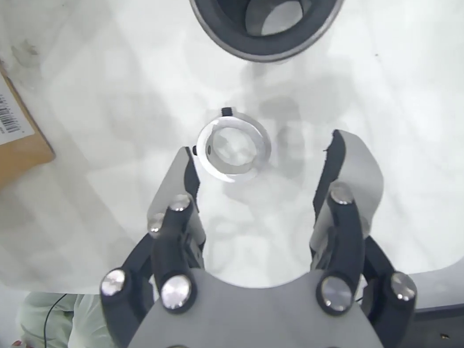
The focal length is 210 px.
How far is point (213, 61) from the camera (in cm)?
14.0
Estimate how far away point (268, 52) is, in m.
0.071
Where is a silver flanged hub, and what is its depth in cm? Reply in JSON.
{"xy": [212, 160], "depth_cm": 16.1}
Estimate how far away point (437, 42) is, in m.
0.120
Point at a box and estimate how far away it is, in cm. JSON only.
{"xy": [33, 150], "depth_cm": 16.1}
